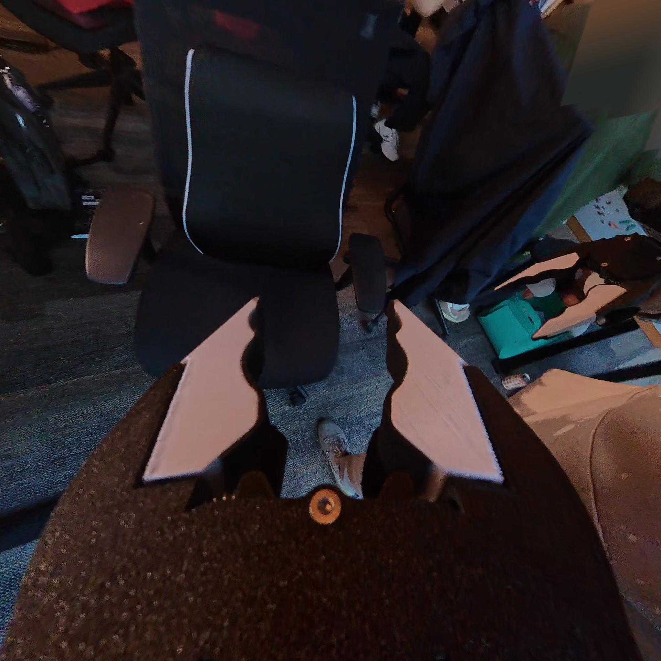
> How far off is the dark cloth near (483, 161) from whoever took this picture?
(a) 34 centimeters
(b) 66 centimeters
b
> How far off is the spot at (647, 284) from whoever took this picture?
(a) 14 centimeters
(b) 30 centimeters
b
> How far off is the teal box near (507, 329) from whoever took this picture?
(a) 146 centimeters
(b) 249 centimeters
a
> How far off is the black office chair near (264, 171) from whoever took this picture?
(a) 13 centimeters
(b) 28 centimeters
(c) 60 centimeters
c
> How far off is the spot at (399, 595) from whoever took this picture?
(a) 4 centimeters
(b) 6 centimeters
a
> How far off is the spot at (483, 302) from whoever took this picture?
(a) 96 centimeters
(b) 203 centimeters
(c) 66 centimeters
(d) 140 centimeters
d
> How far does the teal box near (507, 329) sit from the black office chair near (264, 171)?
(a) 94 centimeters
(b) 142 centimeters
b
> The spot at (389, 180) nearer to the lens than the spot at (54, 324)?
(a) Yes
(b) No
b
